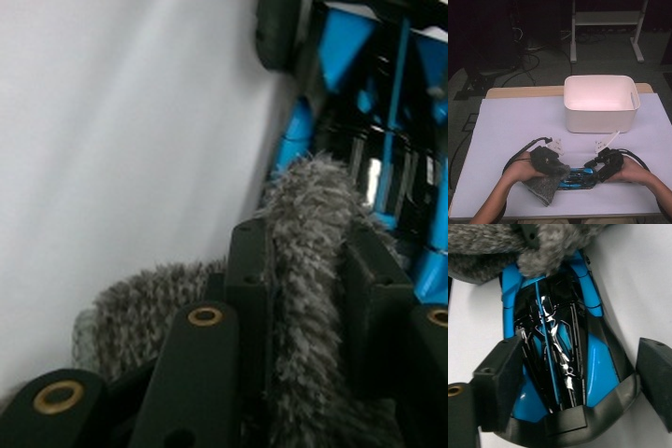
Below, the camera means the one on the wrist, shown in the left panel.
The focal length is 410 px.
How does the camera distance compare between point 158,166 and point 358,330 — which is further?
point 158,166

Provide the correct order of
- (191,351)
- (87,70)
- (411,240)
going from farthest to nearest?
(87,70), (411,240), (191,351)

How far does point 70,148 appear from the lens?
0.16m

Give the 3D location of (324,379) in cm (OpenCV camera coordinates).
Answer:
(1.9, 2.9, 7.5)

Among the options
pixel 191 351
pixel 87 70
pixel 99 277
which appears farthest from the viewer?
pixel 87 70

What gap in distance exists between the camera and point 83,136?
16.0 cm

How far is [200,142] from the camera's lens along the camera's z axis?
16.0cm

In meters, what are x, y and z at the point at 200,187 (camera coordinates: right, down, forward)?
(-0.008, -0.014, 0.154)

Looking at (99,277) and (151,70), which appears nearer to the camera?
(99,277)

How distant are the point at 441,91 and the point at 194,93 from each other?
0.300ft

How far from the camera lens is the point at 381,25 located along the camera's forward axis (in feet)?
0.46

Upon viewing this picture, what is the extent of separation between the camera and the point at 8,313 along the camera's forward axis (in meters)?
0.14

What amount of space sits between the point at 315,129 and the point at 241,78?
0.05 metres

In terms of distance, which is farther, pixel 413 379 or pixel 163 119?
pixel 163 119

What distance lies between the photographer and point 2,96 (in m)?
0.16

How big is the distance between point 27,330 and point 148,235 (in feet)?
0.16

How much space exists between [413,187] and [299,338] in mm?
75

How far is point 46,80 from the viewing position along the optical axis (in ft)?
0.55

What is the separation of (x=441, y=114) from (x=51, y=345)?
5.92 inches

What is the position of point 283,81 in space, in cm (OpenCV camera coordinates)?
(2.5, -5.9, 16.7)

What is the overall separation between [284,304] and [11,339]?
101 mm

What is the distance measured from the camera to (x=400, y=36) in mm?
139

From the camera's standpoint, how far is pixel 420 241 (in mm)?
124
